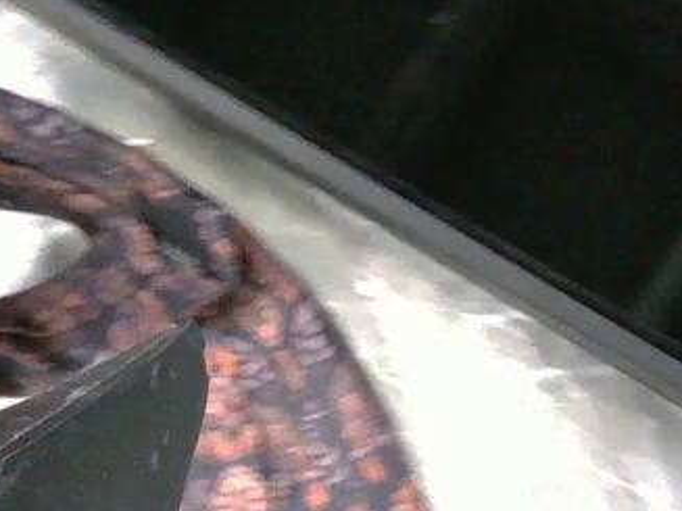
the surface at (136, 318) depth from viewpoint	10.9 inches
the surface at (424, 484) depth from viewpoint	10.2 inches
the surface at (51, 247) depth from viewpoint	11.4 inches
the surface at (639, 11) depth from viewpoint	8.6 inches
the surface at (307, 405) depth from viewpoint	10.6 inches
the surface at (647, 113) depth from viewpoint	10.0 inches
